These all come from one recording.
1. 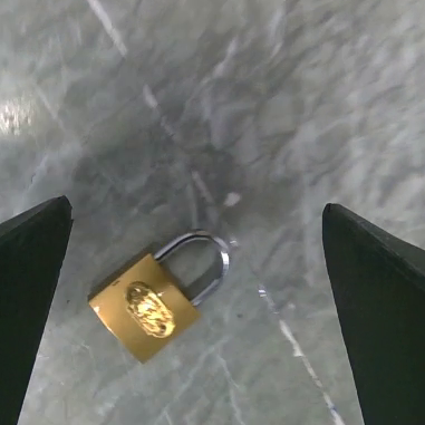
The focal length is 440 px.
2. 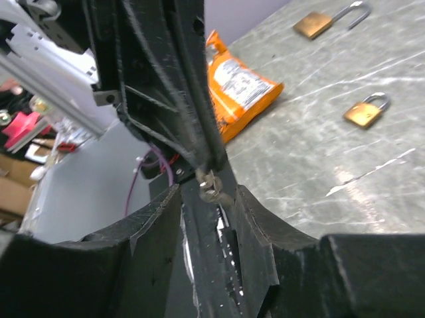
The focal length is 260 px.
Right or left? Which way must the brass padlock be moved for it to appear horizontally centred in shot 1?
right
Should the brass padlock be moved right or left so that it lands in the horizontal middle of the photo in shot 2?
left
